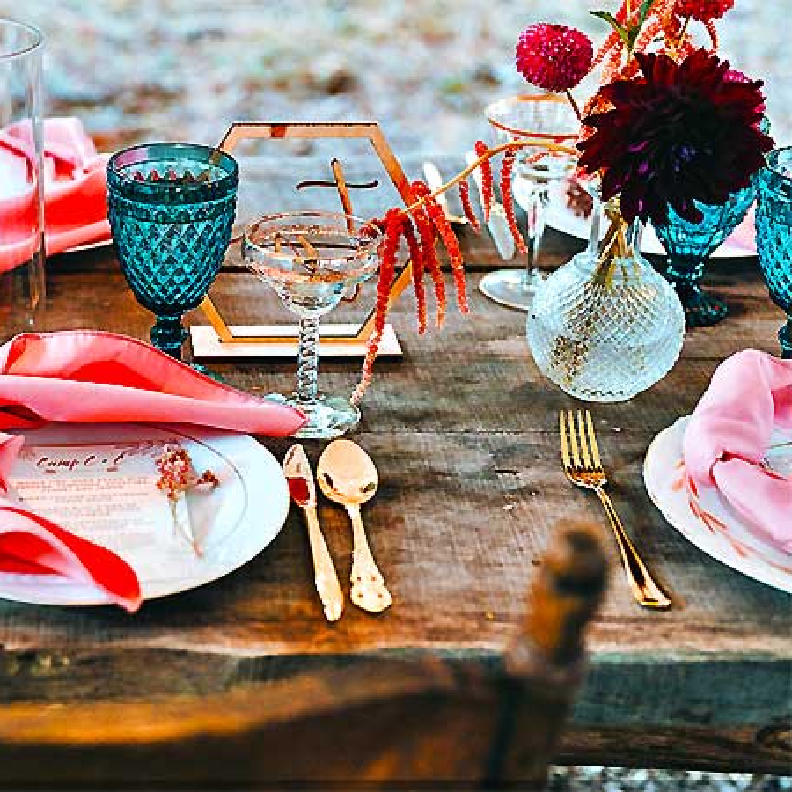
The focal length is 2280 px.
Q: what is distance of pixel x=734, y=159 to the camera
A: 59.7in
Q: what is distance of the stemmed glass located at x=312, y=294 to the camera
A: 63.0in
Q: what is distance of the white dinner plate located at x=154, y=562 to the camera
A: 56.6in
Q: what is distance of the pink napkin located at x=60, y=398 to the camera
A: 62.0in
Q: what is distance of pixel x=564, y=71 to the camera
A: 66.4in
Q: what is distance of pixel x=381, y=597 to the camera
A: 55.9in
